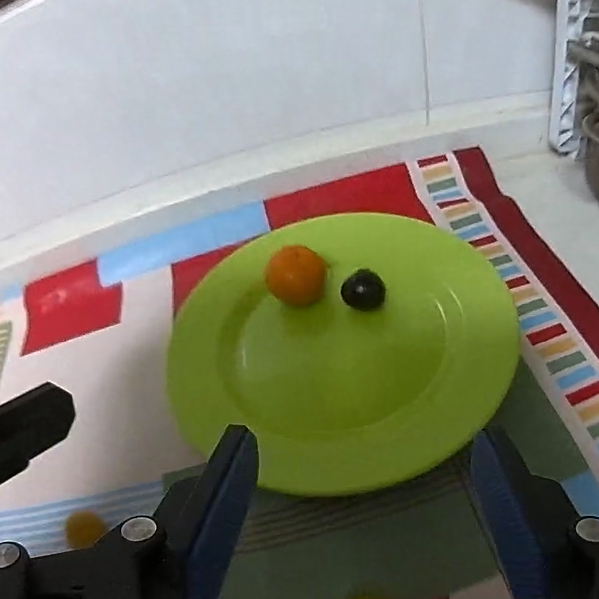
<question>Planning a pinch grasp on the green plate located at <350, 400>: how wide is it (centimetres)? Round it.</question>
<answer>21 cm</answer>
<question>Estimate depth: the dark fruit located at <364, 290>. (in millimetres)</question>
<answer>307 mm</answer>
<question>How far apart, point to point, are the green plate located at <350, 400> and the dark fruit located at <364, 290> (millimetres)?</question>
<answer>72 mm</answer>
